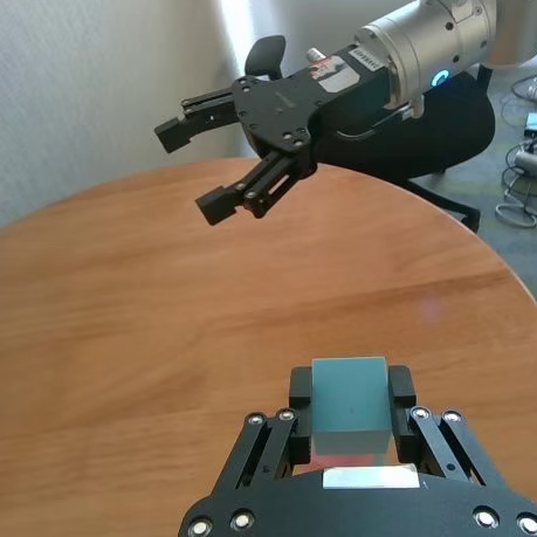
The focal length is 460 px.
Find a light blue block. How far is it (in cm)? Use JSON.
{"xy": [352, 425], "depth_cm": 16.1}
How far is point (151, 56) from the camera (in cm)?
86.0
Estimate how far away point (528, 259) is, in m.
1.34
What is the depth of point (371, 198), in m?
0.43
